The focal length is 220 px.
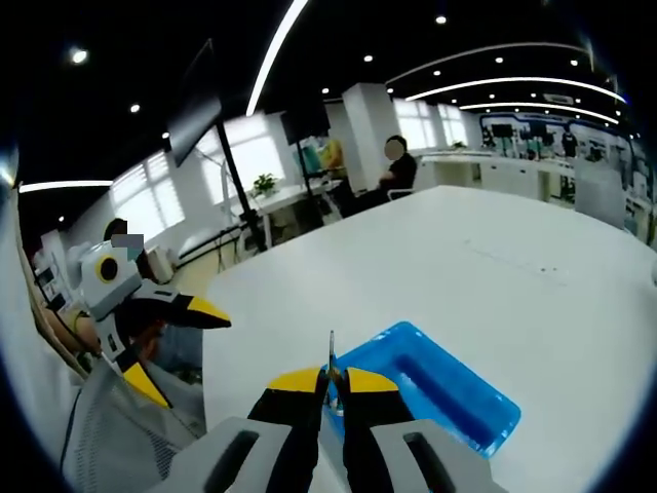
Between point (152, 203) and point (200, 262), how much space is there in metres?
1.60

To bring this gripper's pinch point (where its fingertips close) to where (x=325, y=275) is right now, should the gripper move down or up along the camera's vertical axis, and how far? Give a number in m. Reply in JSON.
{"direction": "up", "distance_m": 0.034}

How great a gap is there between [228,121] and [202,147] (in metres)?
0.69

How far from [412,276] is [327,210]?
2.19 metres

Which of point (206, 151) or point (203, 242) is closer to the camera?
point (203, 242)

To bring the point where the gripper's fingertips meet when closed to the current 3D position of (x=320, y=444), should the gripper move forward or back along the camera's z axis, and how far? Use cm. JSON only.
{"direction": "forward", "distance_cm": 3.8}

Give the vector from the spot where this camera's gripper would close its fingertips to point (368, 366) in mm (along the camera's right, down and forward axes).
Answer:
(36, 52, 93)

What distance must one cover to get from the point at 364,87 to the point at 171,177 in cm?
390.0

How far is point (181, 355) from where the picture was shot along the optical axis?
2.148ft

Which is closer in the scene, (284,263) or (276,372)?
(276,372)

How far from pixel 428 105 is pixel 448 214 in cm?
565.6

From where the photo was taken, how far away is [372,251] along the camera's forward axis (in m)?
0.52

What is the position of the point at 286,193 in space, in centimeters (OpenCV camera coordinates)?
(-51.4, -79.5, 237.2)

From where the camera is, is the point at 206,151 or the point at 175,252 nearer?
the point at 206,151

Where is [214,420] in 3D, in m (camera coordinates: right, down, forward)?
(-0.153, 0.206, 0.196)

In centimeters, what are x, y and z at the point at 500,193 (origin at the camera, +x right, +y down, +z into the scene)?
(73.9, -30.3, 70.2)

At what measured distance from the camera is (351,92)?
3.12m

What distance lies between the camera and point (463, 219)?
557mm

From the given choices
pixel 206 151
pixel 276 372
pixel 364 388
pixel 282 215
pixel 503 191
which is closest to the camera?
pixel 364 388

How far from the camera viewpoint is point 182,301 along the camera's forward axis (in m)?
0.18

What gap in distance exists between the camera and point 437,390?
179 mm

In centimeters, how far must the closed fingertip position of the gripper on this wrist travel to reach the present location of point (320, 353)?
16.9

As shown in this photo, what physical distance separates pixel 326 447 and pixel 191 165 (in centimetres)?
442.2

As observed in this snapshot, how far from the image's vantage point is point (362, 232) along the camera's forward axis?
2.111ft

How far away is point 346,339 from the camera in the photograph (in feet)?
0.96

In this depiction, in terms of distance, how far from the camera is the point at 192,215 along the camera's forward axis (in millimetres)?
3411

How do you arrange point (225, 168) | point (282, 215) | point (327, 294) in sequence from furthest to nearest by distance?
point (282, 215)
point (225, 168)
point (327, 294)
